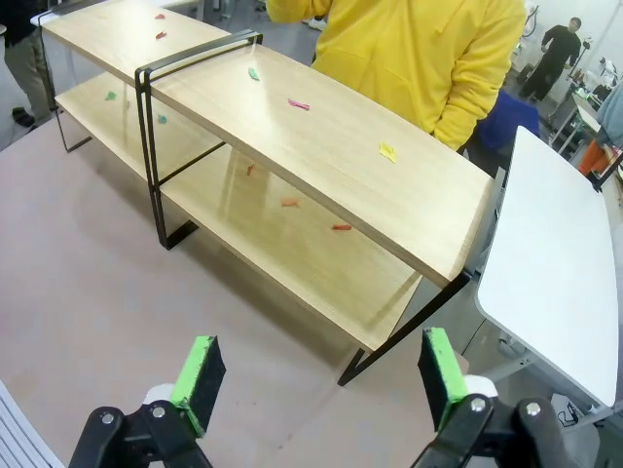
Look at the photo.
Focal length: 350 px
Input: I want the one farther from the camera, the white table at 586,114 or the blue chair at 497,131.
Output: The white table.
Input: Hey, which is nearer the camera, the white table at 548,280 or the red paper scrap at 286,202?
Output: The red paper scrap.
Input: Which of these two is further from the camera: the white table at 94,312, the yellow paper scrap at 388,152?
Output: The white table.
